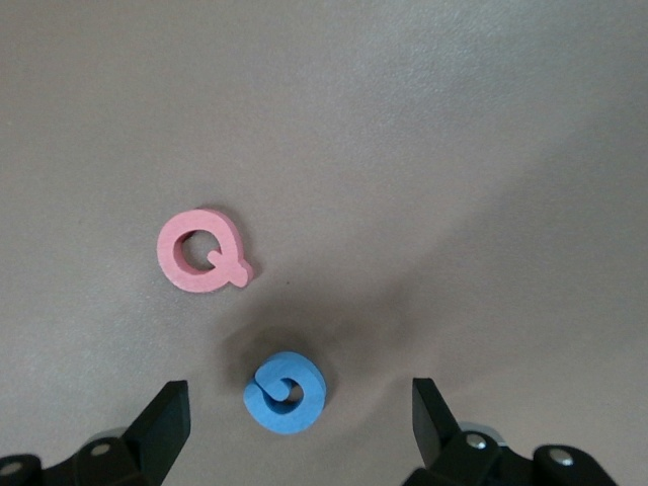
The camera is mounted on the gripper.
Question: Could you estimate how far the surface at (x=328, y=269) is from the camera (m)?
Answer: 0.159 m

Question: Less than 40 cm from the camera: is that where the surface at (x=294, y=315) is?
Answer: Yes

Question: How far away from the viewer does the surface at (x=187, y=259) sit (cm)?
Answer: 15.9 cm

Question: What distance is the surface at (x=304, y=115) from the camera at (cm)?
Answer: 15.3 cm

